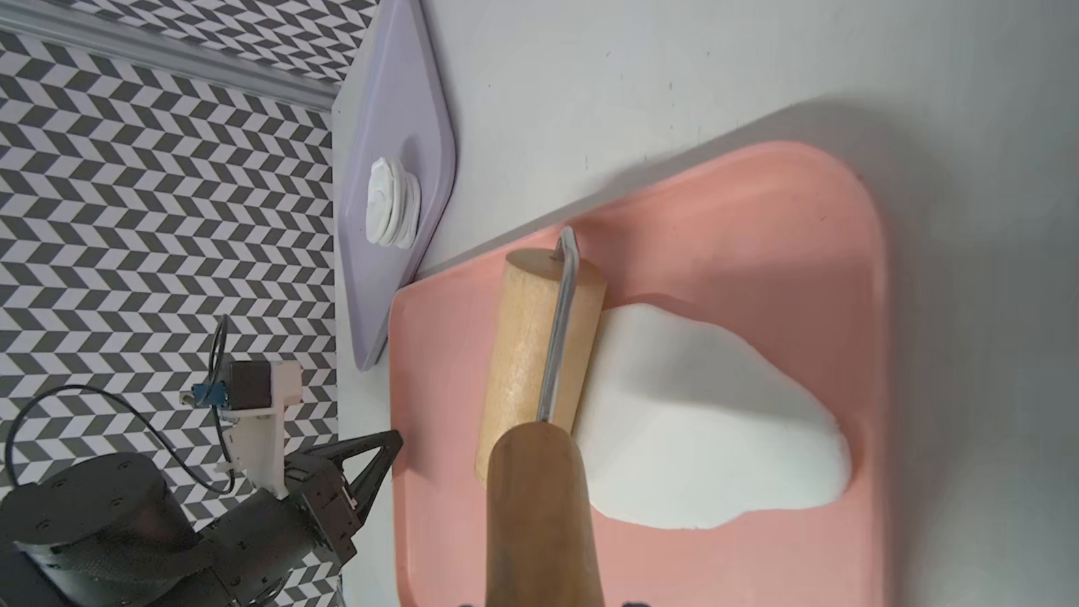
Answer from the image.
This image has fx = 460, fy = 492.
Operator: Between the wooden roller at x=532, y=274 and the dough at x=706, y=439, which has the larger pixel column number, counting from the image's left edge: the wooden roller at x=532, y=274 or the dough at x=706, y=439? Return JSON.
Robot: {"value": "the dough"}
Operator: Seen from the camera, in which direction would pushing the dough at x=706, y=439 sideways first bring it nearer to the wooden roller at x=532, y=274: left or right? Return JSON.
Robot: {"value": "left"}
